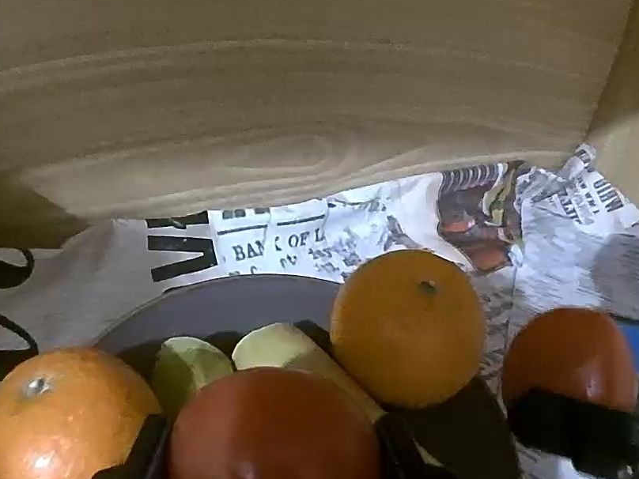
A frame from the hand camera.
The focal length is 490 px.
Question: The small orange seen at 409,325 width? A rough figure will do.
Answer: 6 centimeters

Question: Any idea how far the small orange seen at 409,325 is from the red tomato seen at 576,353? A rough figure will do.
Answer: 7 centimeters

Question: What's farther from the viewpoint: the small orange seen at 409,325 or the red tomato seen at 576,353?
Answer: the small orange

